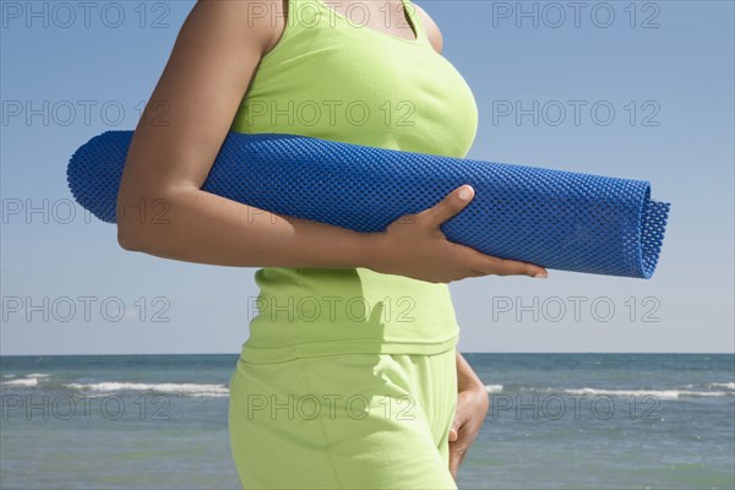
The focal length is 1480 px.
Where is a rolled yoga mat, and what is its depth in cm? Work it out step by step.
Pixel: (415, 185)
Opposite edges: (72, 156), (660, 229)
Span in the image = √((660 - 72)² + (229 - 156)²) = 593 px
Actual span ≈ 59.0 cm
Distance = focal length · actual span / span in the image = 1480 · 59.0 / 593 = 147.3 cm
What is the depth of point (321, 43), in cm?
152.0
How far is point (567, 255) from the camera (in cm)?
146.7
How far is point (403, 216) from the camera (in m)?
1.48
